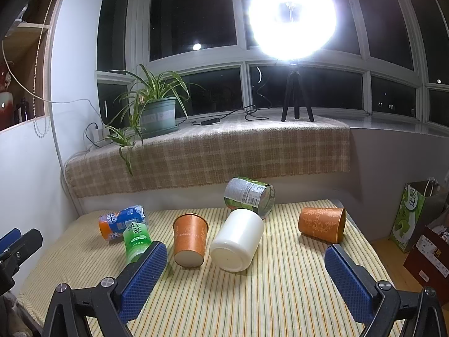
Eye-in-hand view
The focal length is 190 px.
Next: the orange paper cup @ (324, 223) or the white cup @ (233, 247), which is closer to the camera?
white cup
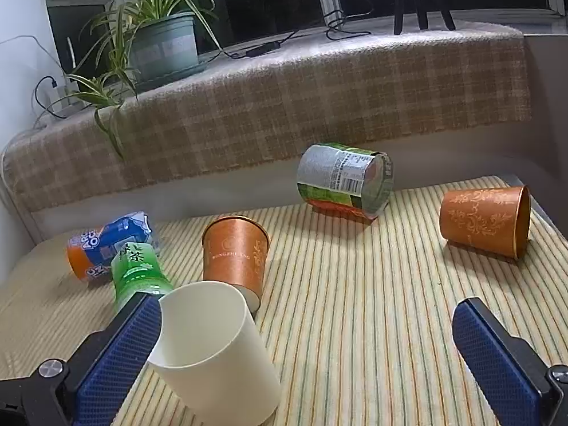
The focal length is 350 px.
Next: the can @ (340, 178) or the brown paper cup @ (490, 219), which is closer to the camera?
brown paper cup
